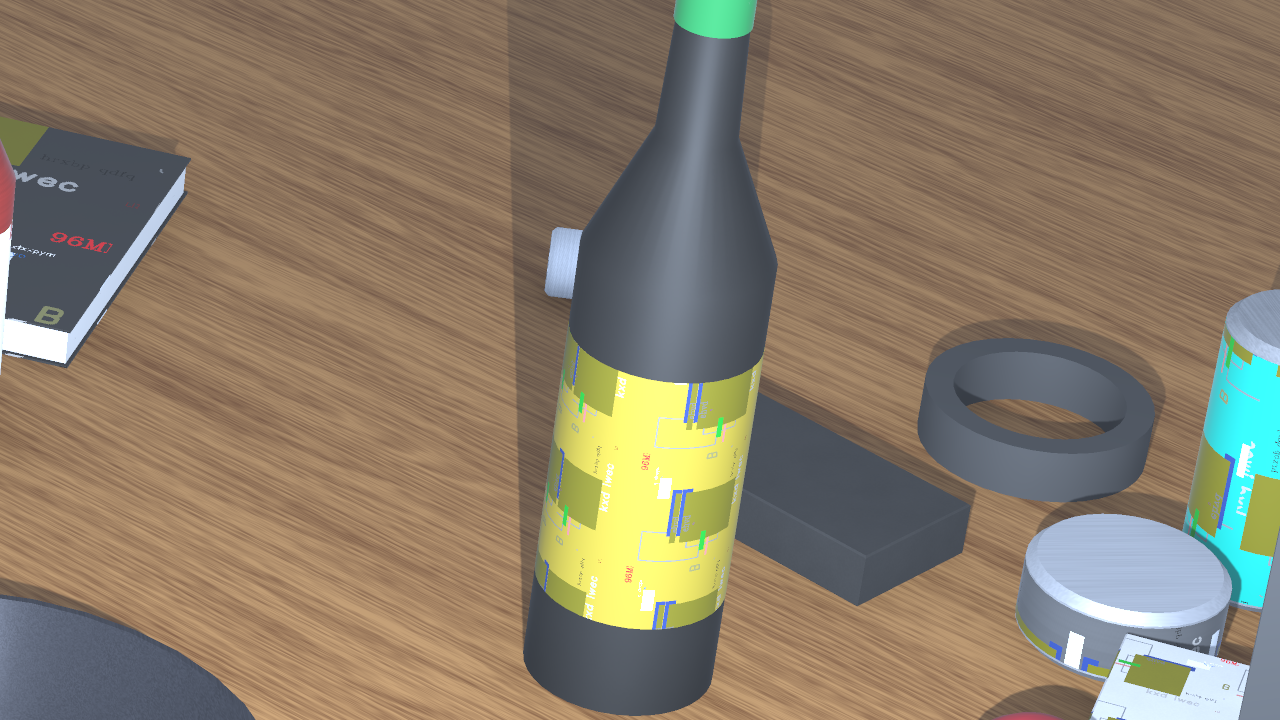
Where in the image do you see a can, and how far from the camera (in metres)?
[1119,591], 2.185 metres

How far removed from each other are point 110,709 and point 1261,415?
0.49m

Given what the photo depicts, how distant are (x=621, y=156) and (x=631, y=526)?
0.49 m

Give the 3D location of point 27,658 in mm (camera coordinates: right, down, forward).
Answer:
(-232, 113, 2053)

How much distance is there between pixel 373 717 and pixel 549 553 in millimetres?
93

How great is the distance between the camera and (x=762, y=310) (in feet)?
6.75

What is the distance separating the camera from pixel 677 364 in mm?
2047

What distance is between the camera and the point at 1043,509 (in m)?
2.31

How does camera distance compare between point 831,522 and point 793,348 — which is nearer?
point 831,522

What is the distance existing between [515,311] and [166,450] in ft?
0.69

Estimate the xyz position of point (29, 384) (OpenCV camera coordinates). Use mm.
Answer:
(-258, 10, 2290)

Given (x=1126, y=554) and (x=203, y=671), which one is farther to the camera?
(x=1126, y=554)

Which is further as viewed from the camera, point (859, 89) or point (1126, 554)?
point (859, 89)

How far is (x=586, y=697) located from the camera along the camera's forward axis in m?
2.12

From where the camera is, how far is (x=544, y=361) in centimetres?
236.5

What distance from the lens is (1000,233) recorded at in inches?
99.60

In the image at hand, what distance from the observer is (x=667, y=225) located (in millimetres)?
2031

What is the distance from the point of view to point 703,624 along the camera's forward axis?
2118 mm
